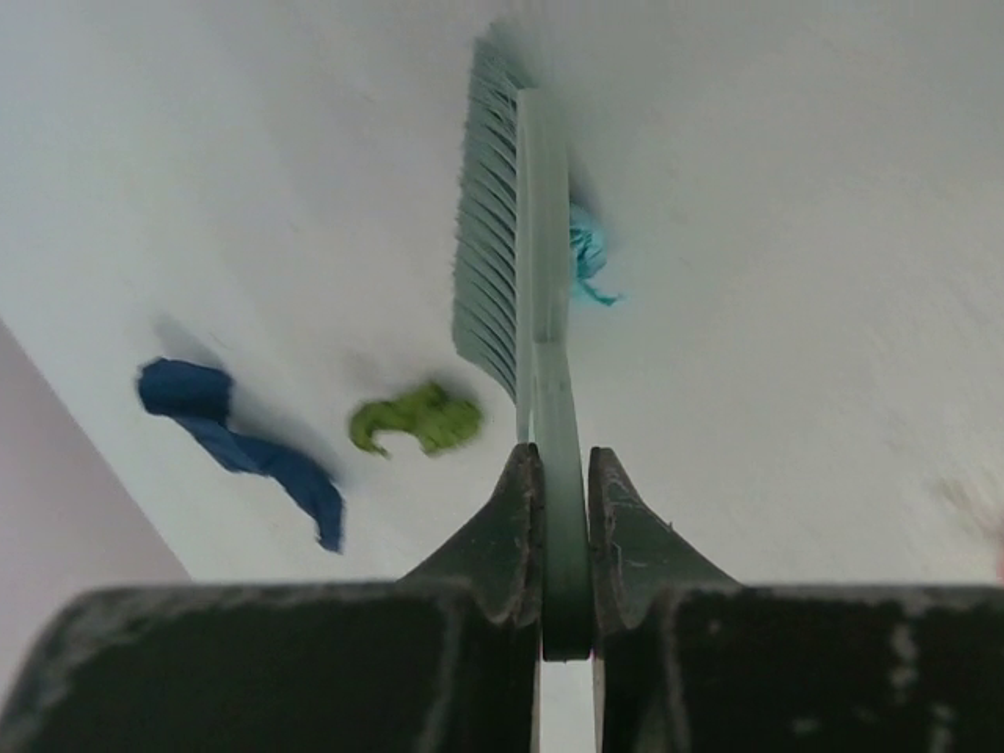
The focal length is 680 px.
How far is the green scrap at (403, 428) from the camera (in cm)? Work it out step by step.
True size ≈ 5.6 cm
Edge pixels: (357, 445), (475, 403)
Size in pixels = √((475 − 357)² + (445 − 403)²) = 125 px
Depth = focal length × true size / size in pixels = 680 × 5.6 / 125 = 30.5 cm
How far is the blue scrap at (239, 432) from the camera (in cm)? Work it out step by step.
True size ≈ 13.6 cm
Edge pixels: (147, 362), (343, 512)
Size in pixels = √((343 − 147)² + (512 − 362)²) = 247 px
Depth = focal length × true size / size in pixels = 680 × 13.6 / 247 = 37.4 cm
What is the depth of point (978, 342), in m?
0.20
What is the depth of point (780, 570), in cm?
25.9
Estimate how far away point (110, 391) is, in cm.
43.8
